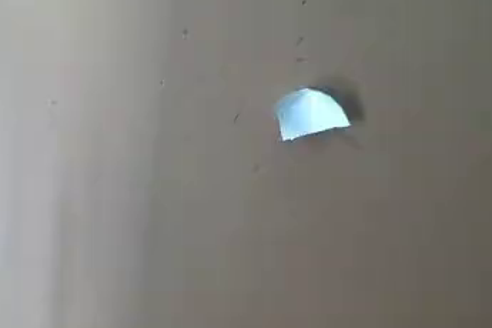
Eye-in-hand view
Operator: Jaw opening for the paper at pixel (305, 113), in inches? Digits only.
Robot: 2.4
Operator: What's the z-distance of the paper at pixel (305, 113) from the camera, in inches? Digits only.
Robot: 22.1
